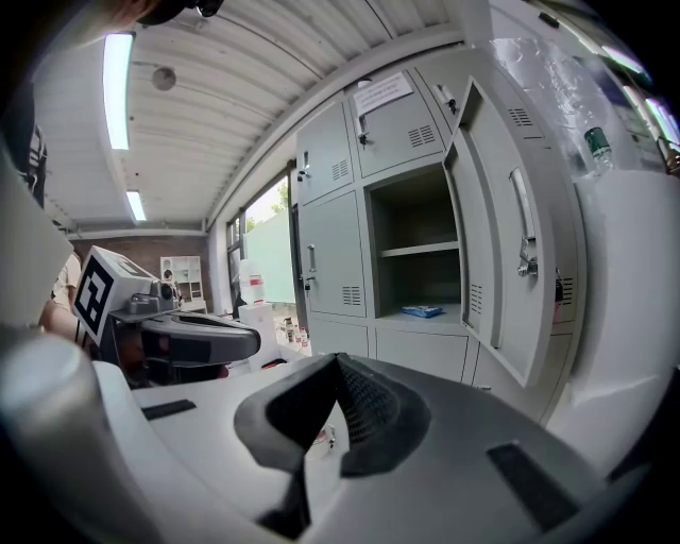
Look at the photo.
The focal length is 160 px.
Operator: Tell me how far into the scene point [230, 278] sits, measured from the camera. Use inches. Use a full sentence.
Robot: The z-distance from the camera to point [230, 278] is 128.6 in.
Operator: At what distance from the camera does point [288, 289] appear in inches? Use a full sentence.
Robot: As far as I can tell, point [288, 289] is 77.9 in from the camera.
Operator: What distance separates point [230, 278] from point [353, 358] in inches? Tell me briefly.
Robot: Straight-line distance, point [230, 278] to point [353, 358]: 159.2 in.
